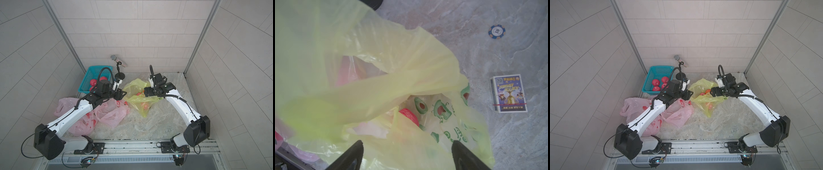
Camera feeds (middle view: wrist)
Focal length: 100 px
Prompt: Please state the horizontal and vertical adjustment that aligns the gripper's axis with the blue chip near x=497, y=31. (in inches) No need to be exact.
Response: 10 inches to the right; 4 inches up

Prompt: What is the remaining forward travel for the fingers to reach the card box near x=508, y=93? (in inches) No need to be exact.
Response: 6 inches

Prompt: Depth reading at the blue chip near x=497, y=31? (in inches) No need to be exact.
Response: 11 inches

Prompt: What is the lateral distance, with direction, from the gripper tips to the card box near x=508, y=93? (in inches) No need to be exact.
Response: 10 inches to the right

